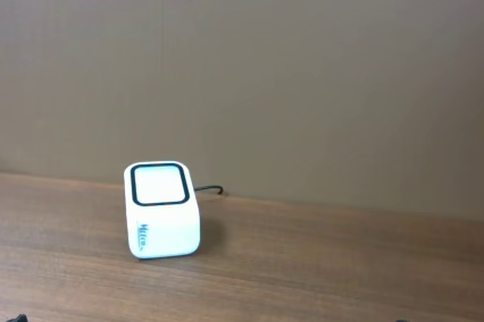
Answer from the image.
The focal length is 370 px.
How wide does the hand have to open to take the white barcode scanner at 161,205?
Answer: 8.8 cm
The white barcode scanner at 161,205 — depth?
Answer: 46.5 cm
